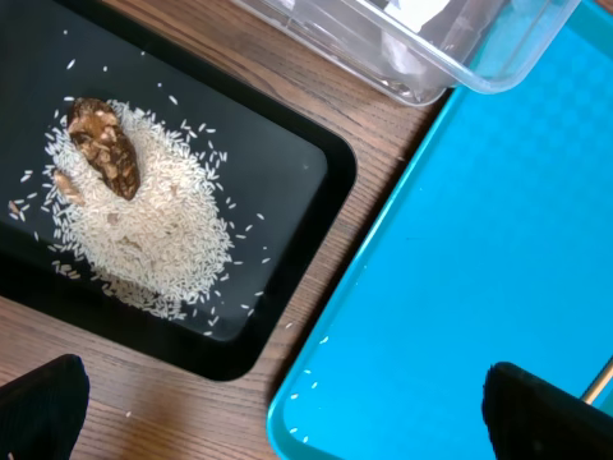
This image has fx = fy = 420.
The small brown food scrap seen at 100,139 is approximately 2.7 centimeters in width.
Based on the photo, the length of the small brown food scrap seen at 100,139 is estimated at 7.0 centimeters.
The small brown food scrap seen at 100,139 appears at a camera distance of 25.7 centimeters.
